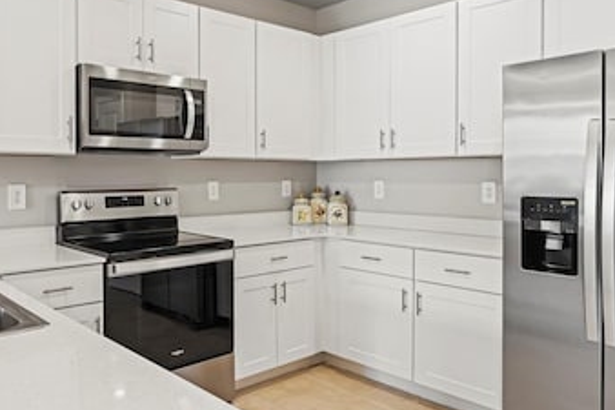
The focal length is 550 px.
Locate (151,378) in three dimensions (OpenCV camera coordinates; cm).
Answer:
(-30, 33, 104)

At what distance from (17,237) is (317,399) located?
1833 millimetres

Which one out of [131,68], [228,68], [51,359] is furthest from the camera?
[228,68]

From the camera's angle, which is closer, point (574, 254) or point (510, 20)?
point (574, 254)

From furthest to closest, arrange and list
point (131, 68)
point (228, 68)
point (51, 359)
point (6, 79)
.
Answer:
point (228, 68), point (131, 68), point (6, 79), point (51, 359)

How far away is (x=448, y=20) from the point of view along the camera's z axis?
3213mm

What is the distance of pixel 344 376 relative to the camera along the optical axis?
3.52 m

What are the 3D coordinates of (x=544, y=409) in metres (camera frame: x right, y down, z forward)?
(0.99, 0.86, 2.52)

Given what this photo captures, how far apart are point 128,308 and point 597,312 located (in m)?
1.95

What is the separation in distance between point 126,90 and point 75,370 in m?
1.95

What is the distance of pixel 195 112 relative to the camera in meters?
2.97

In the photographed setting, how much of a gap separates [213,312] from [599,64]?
205 centimetres

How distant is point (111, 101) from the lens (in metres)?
2.65

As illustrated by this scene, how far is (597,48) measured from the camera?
8.88 ft

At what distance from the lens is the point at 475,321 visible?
114 inches

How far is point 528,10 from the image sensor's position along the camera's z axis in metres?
2.91

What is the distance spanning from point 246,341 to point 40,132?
159cm

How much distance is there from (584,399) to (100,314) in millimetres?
2033

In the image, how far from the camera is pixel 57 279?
223 centimetres

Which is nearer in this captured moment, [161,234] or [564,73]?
[564,73]

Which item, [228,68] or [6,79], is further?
[228,68]

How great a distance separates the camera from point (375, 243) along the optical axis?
3.26 meters

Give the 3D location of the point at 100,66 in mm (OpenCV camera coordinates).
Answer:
(-1031, -689, 2636)
